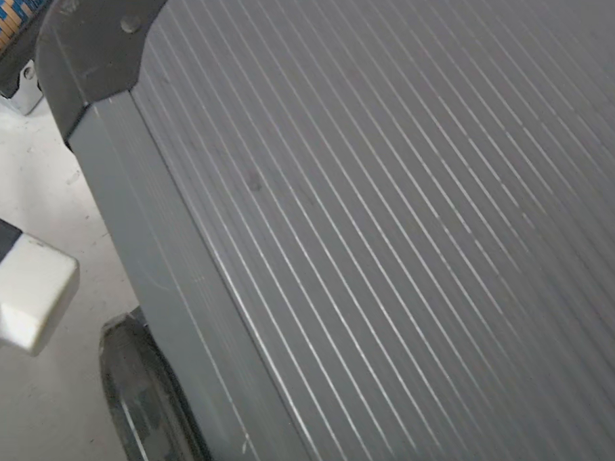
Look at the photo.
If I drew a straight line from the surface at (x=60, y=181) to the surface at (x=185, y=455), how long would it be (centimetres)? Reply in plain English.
Measured in 3D, the distance from the surface at (x=60, y=181) to the surface at (x=185, y=455) is 16.3 centimeters.
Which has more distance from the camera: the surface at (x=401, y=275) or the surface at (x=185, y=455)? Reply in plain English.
Looking at the surface at (x=185, y=455) and the surface at (x=401, y=275), the one further back is the surface at (x=401, y=275).
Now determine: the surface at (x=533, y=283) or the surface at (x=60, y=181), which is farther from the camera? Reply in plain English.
Between the surface at (x=533, y=283) and the surface at (x=60, y=181), the more distant from the lens is the surface at (x=60, y=181).
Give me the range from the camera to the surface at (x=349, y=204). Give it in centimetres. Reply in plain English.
The surface at (x=349, y=204) sits 12.5 centimeters from the camera.
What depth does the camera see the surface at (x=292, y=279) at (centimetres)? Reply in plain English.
From the lens, the surface at (x=292, y=279) is about 11.8 centimeters away.
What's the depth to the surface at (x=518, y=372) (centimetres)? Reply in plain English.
The range from the camera to the surface at (x=518, y=372) is 12.3 centimeters.
